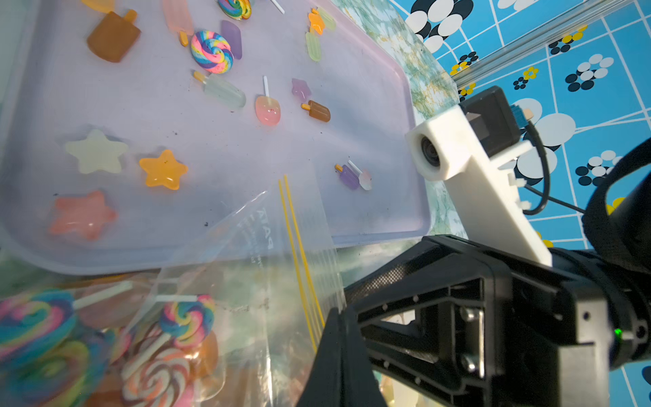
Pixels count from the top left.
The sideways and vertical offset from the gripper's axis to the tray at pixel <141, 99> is 117 millimetres to the left and 73 millimetres up.
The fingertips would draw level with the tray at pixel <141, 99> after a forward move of 82 millimetres.
